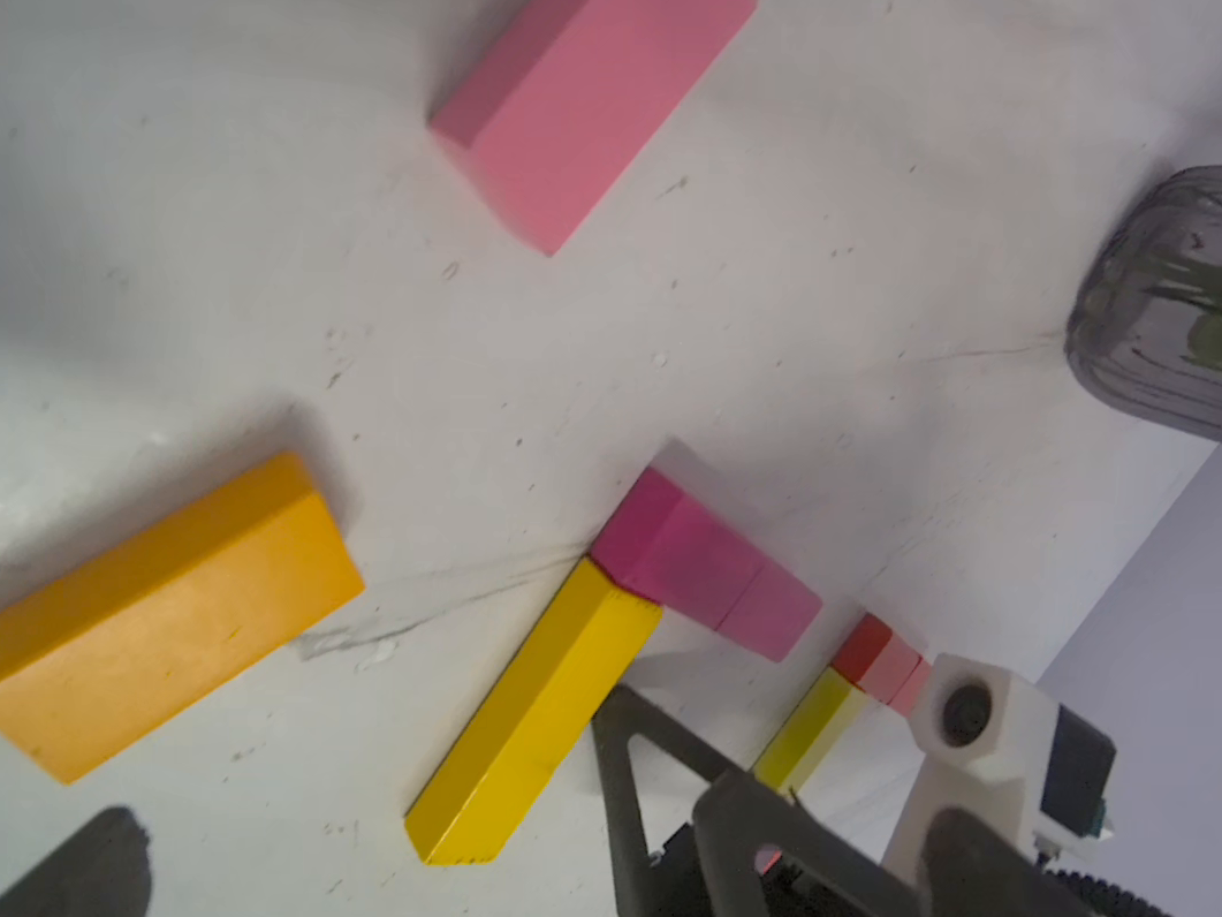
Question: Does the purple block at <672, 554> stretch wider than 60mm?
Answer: no

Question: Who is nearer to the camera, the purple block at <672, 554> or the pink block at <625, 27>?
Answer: the pink block

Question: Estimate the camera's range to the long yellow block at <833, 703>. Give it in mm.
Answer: approximately 352mm

